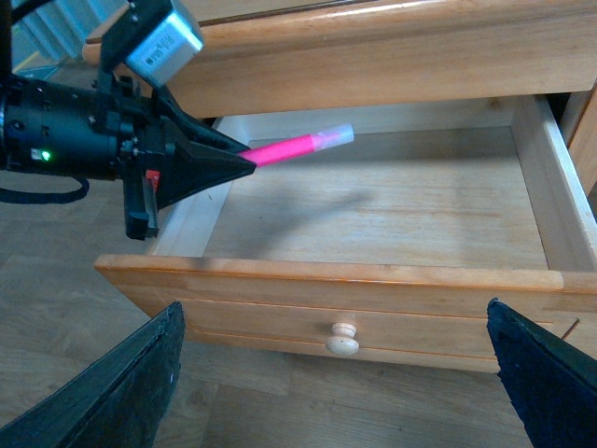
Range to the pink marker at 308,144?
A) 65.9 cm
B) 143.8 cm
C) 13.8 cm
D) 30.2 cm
D)
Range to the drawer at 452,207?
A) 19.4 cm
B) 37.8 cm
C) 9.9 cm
B)
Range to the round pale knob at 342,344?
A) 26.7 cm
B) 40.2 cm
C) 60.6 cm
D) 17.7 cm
A)
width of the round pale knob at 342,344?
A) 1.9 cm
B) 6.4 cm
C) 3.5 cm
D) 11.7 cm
A)
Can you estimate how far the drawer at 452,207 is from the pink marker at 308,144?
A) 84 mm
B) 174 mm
B)
